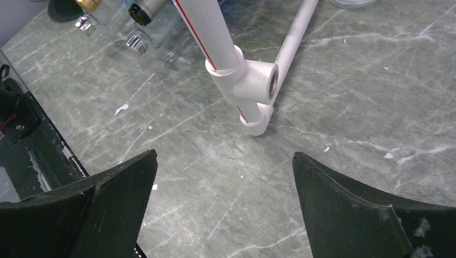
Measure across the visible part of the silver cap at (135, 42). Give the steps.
Physical size ≈ 3.0 cm
Opposite edges: (130, 38), (145, 50)
Size in pixels = √((145 − 130)² + (50 − 38)²) = 19 px
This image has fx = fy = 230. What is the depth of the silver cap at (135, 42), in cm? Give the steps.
Depth = focal length × physical size / size in pixels = 230 × 3.0 / 19 = 36.3 cm
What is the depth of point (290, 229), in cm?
29.6
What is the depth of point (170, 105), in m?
0.419
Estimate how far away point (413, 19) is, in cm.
36.0
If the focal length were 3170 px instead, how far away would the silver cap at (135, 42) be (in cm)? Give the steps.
Depth = focal length × physical size / size in pixels = 3170 × 3.0 / 19 = 500.5 cm
